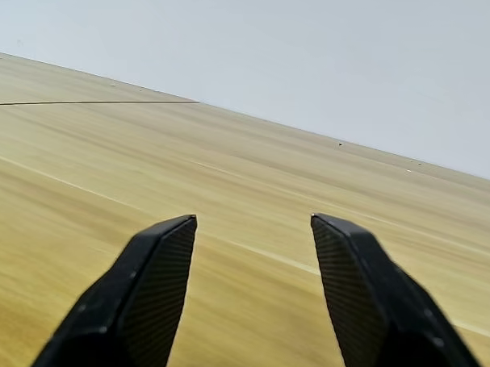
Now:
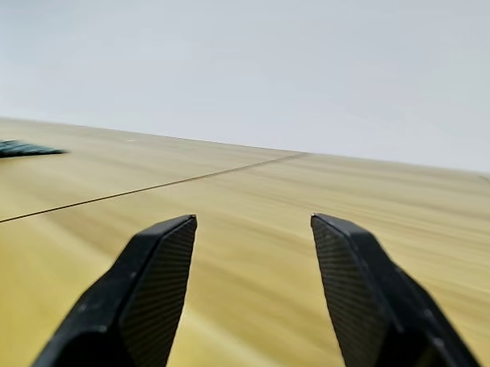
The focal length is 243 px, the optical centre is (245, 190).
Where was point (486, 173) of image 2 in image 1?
[328, 139]
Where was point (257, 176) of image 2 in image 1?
[77, 114]
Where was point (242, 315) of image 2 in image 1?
moved
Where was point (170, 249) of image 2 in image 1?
on the gripper
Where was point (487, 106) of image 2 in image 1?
[335, 73]
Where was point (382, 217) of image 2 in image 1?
[190, 169]
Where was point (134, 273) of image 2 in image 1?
on the gripper
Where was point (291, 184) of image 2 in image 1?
[116, 127]
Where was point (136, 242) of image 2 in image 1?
on the gripper
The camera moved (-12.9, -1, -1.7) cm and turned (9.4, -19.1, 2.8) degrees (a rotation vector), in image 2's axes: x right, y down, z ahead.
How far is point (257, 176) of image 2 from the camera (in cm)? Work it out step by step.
Same point in image 1: (77, 114)
Lens distortion: small
With the camera's turn undone = (77, 114) rotated by (-9.4, 19.1, -2.8) degrees = (179, 169)
Shift in x = 179 - 257 = -78 px
Pixels from centre = 179 - 245 = -66 px
Depth = (focal length · move right - pixels from centre · move ahead) / shift = (243 · (-12.9) - (-66) · (-1.7)) / (-78) = (-3134.7 - 112.2) / (-78) = -3246.9 / (-78) = 41.6 cm
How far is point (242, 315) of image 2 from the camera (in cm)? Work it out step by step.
Same point in image 1: it moved, so can't triangulate
Depth ≈ 14.0 cm
